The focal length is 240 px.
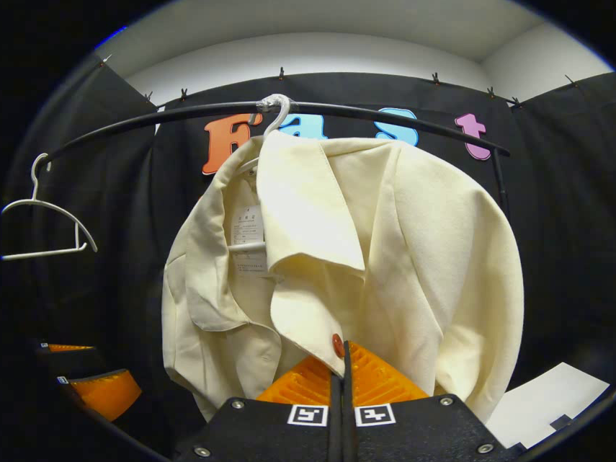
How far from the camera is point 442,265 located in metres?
0.119

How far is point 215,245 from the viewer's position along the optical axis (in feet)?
0.778

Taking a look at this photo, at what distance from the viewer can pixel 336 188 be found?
0.571 feet

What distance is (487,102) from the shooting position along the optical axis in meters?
0.790

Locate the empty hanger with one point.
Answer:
[45,227]

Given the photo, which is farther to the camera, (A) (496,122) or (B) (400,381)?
(A) (496,122)

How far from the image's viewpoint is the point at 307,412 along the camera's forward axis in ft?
0.194

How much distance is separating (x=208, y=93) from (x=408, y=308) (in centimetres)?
134.2

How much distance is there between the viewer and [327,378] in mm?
93

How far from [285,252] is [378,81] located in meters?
1.199

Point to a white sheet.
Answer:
(545, 400)

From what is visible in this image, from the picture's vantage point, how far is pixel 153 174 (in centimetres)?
94.1

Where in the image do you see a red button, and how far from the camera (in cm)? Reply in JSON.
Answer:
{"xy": [338, 344], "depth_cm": 12.1}

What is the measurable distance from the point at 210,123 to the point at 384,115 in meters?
0.970

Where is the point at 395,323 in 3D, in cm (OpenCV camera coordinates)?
(5.7, 6.9, 13.3)

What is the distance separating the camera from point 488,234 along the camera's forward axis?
11.5 cm

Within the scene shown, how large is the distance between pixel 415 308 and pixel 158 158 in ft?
4.175

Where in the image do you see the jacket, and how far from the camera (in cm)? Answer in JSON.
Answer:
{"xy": [423, 262], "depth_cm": 12.3}

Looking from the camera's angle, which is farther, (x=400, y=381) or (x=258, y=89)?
(x=258, y=89)

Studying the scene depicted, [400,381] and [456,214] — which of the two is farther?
[456,214]

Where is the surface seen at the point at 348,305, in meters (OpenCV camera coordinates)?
(0.029, 0.063, 0.162)
